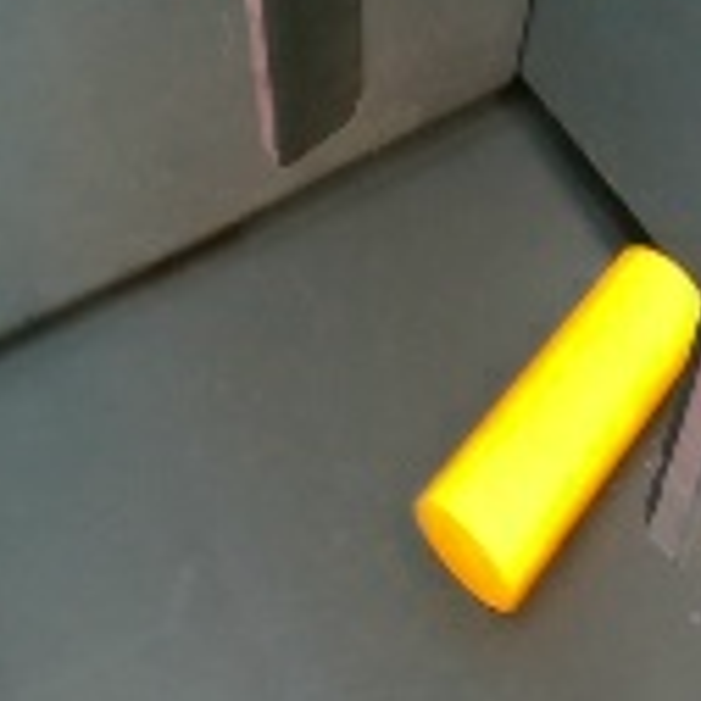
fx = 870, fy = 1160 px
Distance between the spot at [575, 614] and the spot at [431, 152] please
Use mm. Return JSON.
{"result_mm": 153}
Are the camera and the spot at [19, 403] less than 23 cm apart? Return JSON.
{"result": false}
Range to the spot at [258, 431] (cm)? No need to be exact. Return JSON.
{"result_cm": 27}
